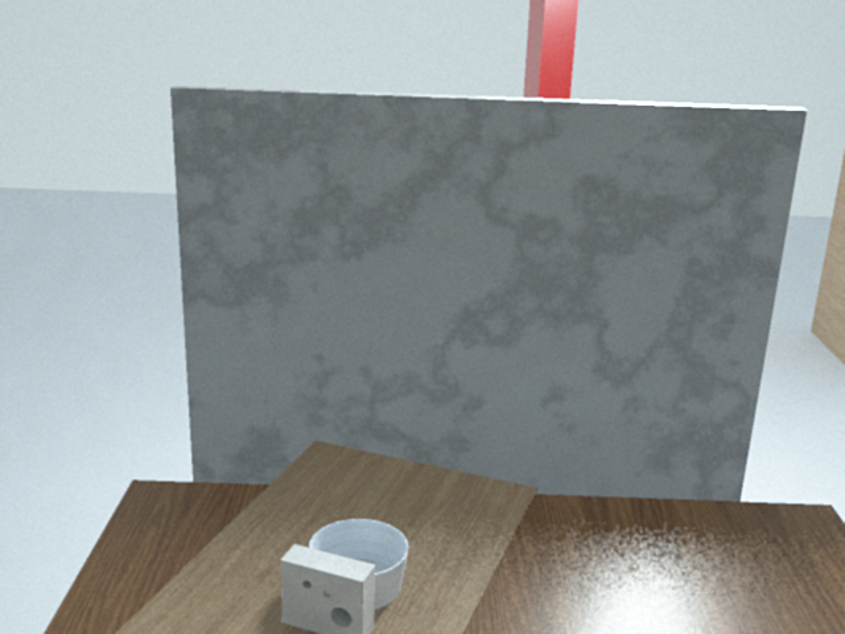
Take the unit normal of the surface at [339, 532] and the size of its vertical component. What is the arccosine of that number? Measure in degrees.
83 degrees
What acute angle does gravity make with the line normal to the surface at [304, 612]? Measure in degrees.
90 degrees
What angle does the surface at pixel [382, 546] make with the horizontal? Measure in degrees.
82 degrees
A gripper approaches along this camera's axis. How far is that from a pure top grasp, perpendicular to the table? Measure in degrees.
69 degrees
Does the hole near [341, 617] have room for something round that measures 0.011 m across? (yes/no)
yes
